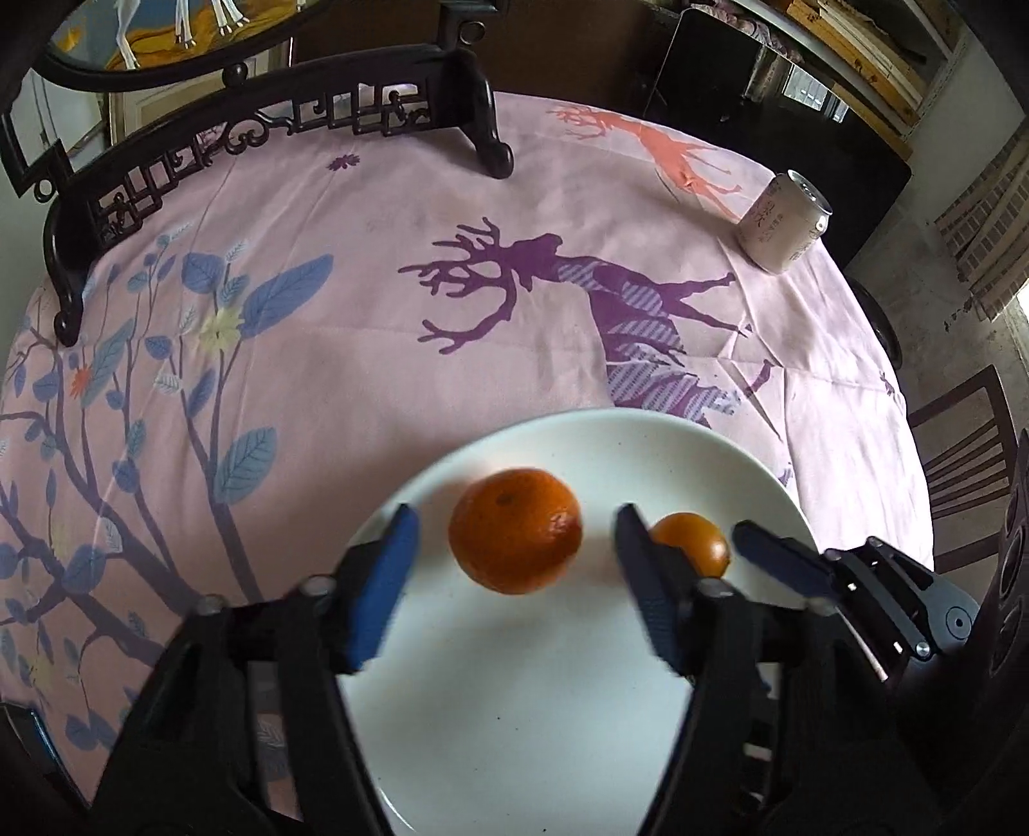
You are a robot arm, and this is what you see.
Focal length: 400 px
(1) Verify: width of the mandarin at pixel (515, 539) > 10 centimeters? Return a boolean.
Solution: false
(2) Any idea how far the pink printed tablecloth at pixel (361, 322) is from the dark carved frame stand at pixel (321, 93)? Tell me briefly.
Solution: Close to 19.6 centimeters.
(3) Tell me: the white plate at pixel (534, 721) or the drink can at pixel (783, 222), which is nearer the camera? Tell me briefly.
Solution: Going with the white plate.
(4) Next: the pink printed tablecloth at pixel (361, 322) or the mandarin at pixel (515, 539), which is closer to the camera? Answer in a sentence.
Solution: That would be the mandarin.
